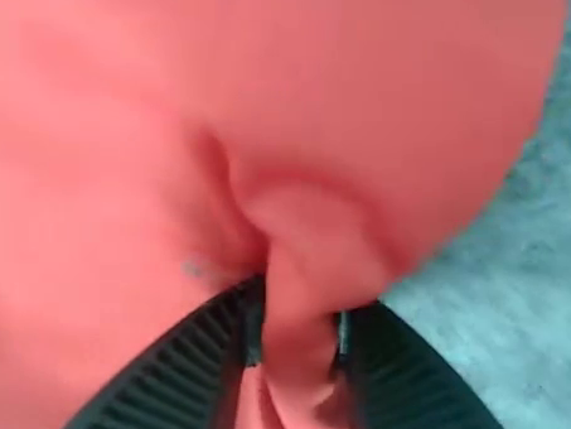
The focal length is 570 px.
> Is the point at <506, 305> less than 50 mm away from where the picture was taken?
No.
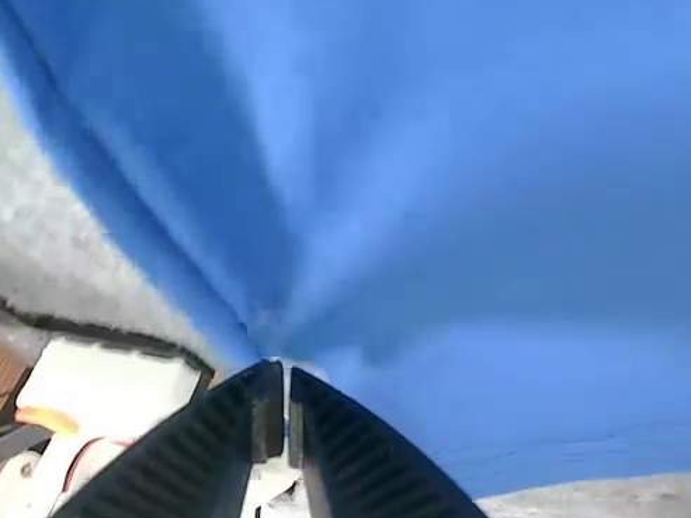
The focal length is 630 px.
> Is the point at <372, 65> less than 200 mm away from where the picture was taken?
Yes.
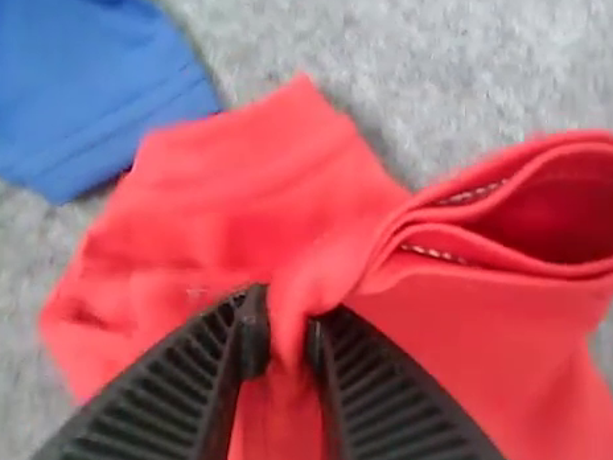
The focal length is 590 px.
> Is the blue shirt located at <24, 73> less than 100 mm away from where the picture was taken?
No.
